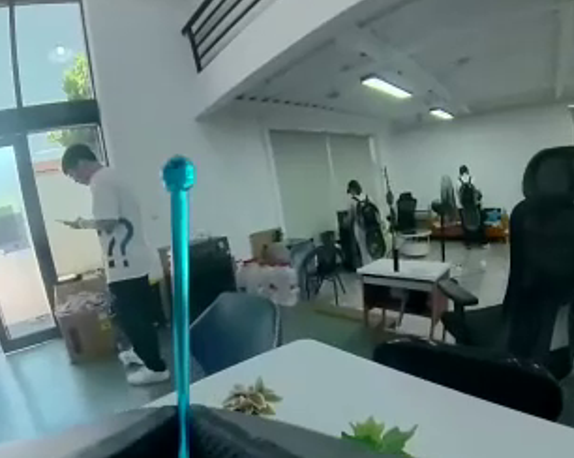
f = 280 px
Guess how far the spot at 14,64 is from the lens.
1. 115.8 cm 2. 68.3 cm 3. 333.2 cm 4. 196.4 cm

4

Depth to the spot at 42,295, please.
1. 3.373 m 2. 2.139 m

2

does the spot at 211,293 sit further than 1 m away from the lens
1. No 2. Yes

2

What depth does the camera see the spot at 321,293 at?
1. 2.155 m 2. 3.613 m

2

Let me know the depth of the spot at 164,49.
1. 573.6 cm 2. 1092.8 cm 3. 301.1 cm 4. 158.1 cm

3

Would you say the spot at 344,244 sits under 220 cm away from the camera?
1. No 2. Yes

1

